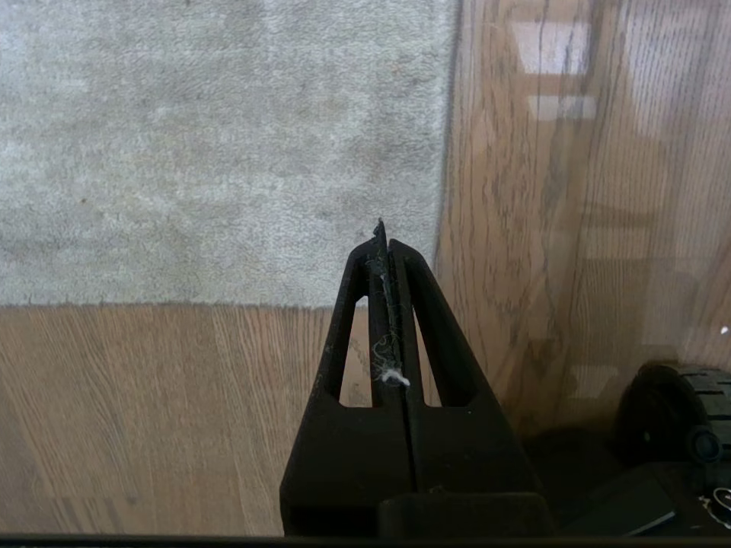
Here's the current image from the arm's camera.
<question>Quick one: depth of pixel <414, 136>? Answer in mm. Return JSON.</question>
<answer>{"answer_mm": 432}</answer>
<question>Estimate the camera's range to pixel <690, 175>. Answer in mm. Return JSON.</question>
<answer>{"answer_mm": 466}</answer>
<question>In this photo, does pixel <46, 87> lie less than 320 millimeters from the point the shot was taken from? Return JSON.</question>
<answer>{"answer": false}</answer>
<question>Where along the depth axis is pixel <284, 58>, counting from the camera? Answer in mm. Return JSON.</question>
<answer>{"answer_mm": 407}</answer>
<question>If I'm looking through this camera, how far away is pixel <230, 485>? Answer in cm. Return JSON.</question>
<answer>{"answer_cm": 61.0}</answer>
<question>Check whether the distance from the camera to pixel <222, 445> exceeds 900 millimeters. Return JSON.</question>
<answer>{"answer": false}</answer>
